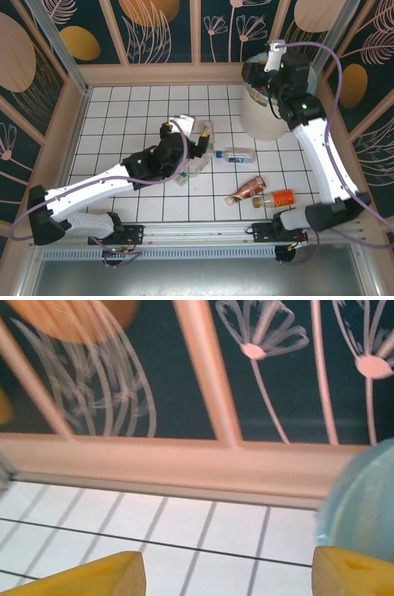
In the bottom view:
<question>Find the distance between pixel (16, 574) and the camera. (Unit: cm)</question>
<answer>about 67.0 centimetres</answer>
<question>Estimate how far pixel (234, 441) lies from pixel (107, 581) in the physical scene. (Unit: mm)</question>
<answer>about 531 millimetres</answer>
